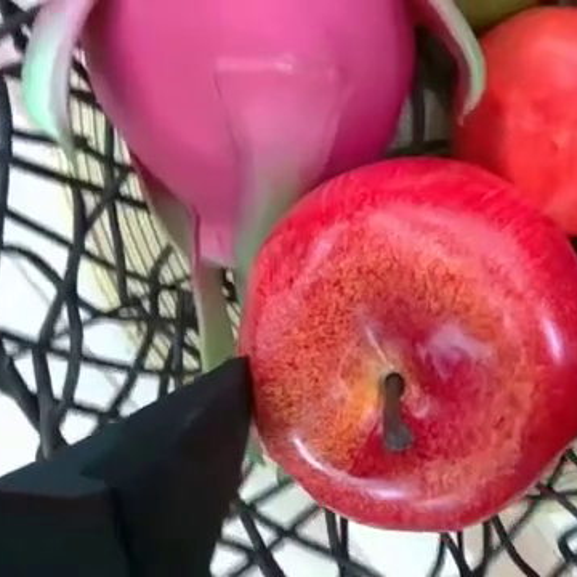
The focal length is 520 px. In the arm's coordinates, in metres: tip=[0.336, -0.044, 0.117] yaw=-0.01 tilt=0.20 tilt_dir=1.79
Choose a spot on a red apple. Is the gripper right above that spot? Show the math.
Red apple: at (417, 338)
Going straight down, the gripper lands at: (415, 380)
Gap right in the picture ≈ -0.001 m
Gap up in the picture ≈ 0.013 m
Picture right, in the arm's axes = (cos(yaw), sin(yaw)) = (cos(-0.01), sin(-0.01)) = (1.000, -0.010)
Picture up, in the arm's axes = (-sin(yaw), cos(yaw)) = (0.010, 1.000)
Move = gap right * picture right + gap up * picture up = -0.001 * (1.000, -0.010) + 0.013 * (0.010, 1.000) = (-0.001, 0.013) m
Goal = tip + move = (0.336, -0.044) + (-0.001, 0.013) = (0.335, -0.031) m
Length of the move = sqrt((-0.001)^2 + 0.013^2) = 0.013 m
Lined up (within 0.02 m)? 0.013 < 0.02, so yes
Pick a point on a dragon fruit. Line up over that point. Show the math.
Dragon fruit: at (241, 96)
Going straight down, the gripper lands at: (415, 380)
Gap right in the picture ≈ -0.039 m
Gap up in the picture ≈ 0.060 m
Picture right, in the arm's axes = (cos(yaw), sin(yaw)) = (cos(-0.01), sin(-0.01)) = (1.000, -0.010)
Picture up, in the arm's axes = (-sin(yaw), cos(yaw)) = (0.010, 1.000)
Move = gap right * picture right + gap up * picture up = -0.039 * (1.000, -0.010) + 0.060 * (0.010, 1.000) = (-0.038, 0.060) m
Goal = tip + move = (0.336, -0.044) + (-0.038, 0.060) = (0.298, 0.016) m
Length of the move = sqrt((-0.038)^2 + 0.060^2) = 0.071 m
Lined up before the move (within 0.02 m)? 0.071 >= 0.02, so no
